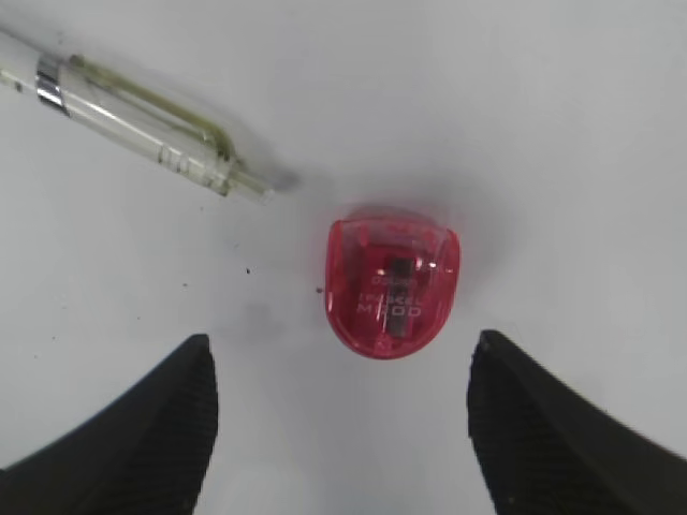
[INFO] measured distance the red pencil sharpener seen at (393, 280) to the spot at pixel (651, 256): 0.083m.
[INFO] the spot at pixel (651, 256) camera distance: 0.163m.
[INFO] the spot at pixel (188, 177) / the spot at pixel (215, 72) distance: 0.029m.
